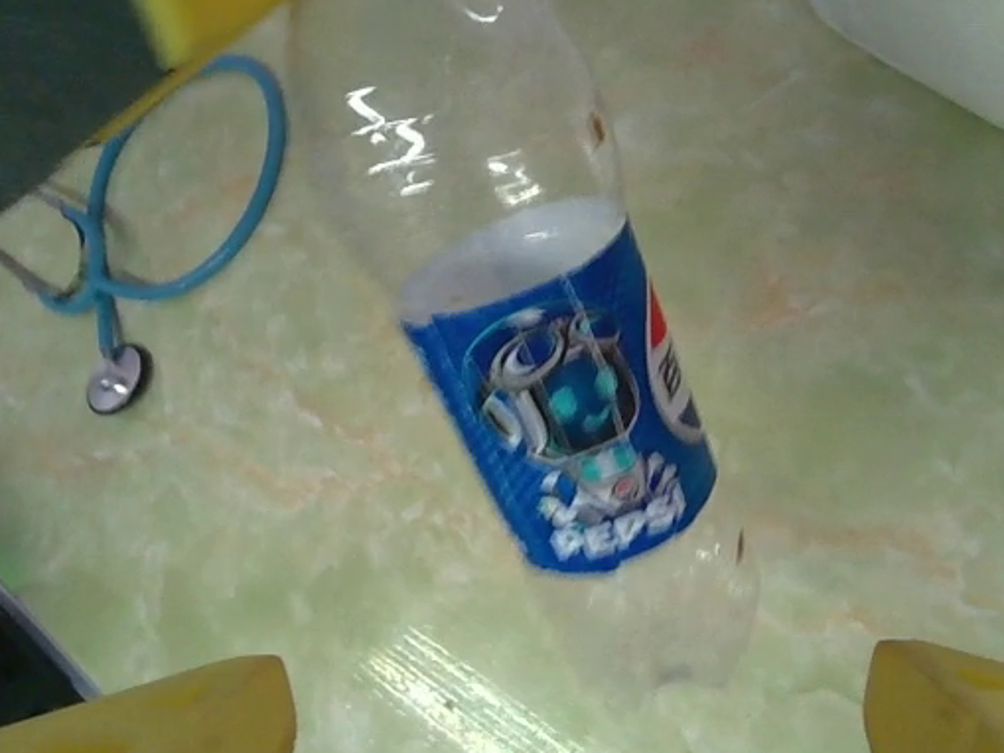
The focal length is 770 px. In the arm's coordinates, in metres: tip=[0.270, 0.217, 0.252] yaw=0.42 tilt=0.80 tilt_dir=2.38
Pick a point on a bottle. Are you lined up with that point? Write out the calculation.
Bottle: pixel (559, 405)
Going straight down, the gripper lands at: (790, 632)
Gap right in the image ≈ -0.024 m
Gap up in the image ≈ 0.052 m
Image right, in the arm's axes = (cos(yaw), sin(yaw)) = (cos(0.42), sin(0.42)) = (0.913, 0.408)
Image up, in the arm's axes = (-sin(yaw), cos(yaw)) = (-0.408, 0.913)
Move = gap right · image right + gap up · image up = -0.024 · (0.913, 0.408) + 0.052 · (-0.408, 0.913) = (-0.043, 0.038) m
New position = tip + move = (0.270, 0.217) + (-0.043, 0.038) = (0.227, 0.255) m
Distance to move = √((-0.043)² + 0.038²) = 0.057 m
Lined up (within 0.02 m)? 0.057 ≥ 0.02, so no
